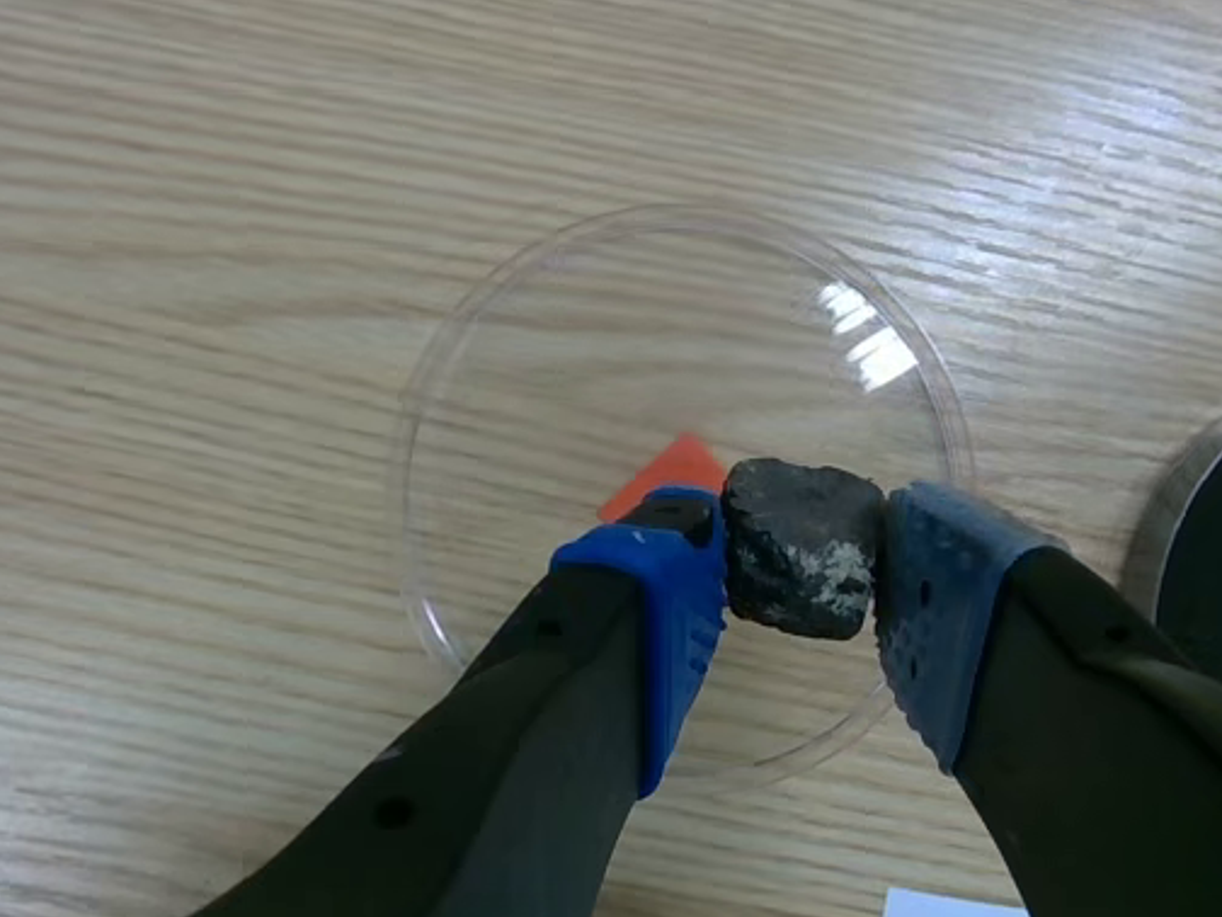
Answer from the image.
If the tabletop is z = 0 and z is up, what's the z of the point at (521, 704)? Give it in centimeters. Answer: 7.1
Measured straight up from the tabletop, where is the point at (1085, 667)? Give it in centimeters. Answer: 6.7
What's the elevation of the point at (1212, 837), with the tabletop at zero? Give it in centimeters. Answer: 8.4
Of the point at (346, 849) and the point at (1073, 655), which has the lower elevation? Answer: point at (1073, 655)
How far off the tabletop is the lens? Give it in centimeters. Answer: 16.0
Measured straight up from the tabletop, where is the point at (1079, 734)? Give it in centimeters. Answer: 6.5
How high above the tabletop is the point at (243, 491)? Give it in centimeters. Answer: 0.0
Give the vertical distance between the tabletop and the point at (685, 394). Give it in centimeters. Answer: 0.0
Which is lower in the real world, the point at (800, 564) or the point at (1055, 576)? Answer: point at (800, 564)
